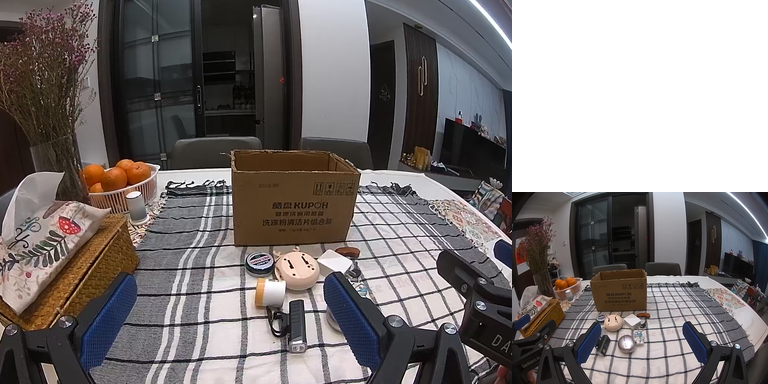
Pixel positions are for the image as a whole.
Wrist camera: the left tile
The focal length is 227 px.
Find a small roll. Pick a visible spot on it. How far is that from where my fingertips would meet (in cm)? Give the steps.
Where the fingertips would meet: pixel (229, 268), depth ~ 13.1 cm
Small roll: pixel (270, 293), depth ~ 28.5 cm
Forward = object depth - fingertip depth = 28.5 - 13.1 = 15.4 cm
Right of the fingertips ~ 5.5 cm
Down from the fingertips ~ 7.7 cm
Straight-line distance = sqrt(forward**2 + right**2 + down**2) = sqrt(15.4**2 + 5.5**2 + 7.7**2) = 18.1 cm
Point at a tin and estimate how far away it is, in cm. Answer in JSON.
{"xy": [259, 264], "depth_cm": 36.0}
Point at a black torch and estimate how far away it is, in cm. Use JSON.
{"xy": [296, 326], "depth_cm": 24.2}
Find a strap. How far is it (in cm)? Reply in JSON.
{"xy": [275, 322], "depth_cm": 27.7}
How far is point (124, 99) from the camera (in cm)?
157.3
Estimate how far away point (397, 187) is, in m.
0.66
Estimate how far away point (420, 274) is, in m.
0.31
